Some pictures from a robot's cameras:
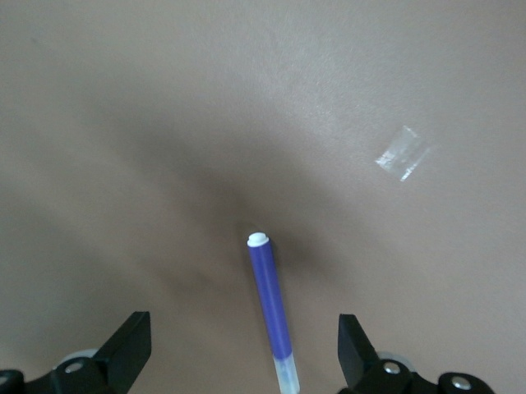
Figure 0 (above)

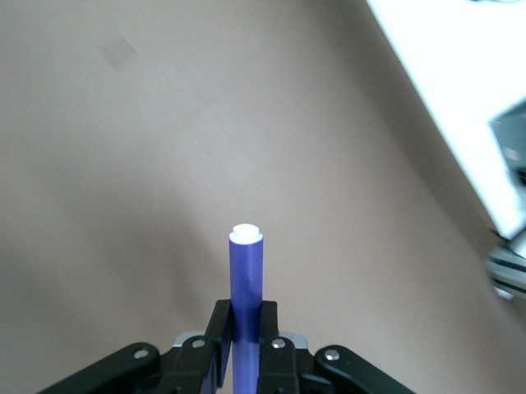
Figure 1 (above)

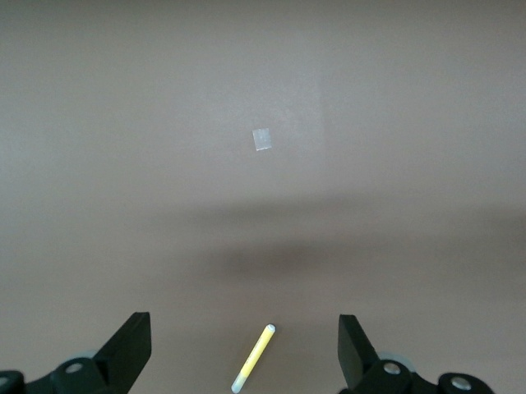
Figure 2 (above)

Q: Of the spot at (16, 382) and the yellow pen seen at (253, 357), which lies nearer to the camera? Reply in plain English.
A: The spot at (16, 382) is closer.
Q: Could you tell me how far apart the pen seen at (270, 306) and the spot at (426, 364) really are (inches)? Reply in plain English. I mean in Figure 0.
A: Around 5.0 inches.
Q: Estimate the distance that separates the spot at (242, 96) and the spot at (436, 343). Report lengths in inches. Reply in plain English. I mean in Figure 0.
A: About 8.9 inches, straight-line.
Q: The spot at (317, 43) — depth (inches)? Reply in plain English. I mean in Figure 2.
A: It's 17.6 inches away.
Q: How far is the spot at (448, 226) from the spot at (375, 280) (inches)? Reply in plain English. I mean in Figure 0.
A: Estimated: 2.4 inches.
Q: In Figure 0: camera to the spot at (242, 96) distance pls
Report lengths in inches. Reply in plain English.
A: Somewhere near 8.0 inches.
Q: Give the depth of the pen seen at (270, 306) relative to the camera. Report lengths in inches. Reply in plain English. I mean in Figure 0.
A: Somewhere near 9.1 inches.
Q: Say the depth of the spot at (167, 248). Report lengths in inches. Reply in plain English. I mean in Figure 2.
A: 19.8 inches from the camera.
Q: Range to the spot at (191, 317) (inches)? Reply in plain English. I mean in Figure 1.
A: Roughly 14.6 inches.
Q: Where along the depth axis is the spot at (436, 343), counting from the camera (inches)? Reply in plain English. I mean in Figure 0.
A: 9.2 inches or so.
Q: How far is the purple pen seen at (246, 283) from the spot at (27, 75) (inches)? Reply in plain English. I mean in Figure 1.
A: The distance is about 12.9 inches.
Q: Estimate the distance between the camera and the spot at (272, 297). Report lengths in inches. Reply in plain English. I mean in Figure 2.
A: Around 20.1 inches.
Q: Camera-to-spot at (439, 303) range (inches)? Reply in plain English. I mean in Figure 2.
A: Roughly 19.8 inches.
